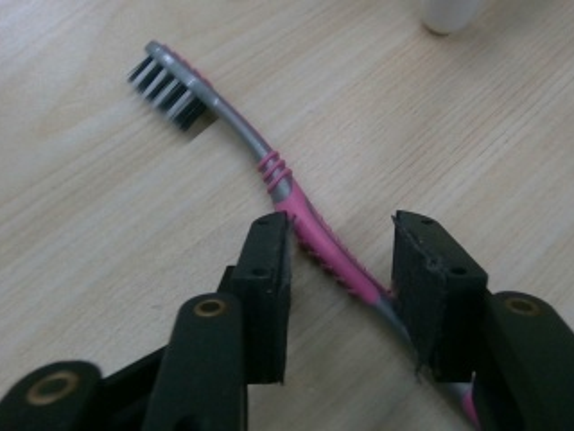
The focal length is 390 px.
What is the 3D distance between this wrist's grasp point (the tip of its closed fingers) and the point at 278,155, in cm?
3.5

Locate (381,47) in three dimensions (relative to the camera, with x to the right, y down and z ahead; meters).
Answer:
(0.033, -0.059, 0.135)

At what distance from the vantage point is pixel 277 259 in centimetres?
7.6

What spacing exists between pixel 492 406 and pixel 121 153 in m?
0.122

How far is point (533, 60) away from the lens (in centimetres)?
13.0

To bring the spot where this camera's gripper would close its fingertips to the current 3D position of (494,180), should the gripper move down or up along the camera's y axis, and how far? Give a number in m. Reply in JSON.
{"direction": "up", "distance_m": 0.019}

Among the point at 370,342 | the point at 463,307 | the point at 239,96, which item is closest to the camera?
the point at 463,307

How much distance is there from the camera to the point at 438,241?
7.9 cm

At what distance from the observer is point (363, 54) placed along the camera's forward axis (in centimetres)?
13.4

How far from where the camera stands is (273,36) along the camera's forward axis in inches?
5.44

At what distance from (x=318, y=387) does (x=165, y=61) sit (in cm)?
11.1

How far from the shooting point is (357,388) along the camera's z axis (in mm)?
106

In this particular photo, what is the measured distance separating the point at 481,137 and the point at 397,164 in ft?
0.098

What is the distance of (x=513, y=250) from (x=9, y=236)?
154 millimetres

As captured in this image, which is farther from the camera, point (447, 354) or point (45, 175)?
point (45, 175)

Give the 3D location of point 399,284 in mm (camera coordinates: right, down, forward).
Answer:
(27, 16, 91)

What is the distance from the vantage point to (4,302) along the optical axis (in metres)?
0.118

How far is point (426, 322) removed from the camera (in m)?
0.075

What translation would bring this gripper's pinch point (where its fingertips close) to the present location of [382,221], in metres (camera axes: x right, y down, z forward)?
(0.013, -0.006, 0.006)

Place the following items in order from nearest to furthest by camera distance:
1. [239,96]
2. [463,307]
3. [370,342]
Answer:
1. [463,307]
2. [370,342]
3. [239,96]

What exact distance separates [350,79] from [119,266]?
3.75 inches

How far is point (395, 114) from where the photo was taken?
0.419 ft

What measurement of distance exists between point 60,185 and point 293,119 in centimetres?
7.7

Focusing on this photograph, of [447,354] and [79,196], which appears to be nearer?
[447,354]

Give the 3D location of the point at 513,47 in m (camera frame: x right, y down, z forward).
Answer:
(0.080, -0.059, 0.132)

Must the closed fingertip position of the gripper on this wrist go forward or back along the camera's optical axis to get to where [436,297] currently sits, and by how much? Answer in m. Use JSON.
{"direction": "back", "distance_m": 0.043}
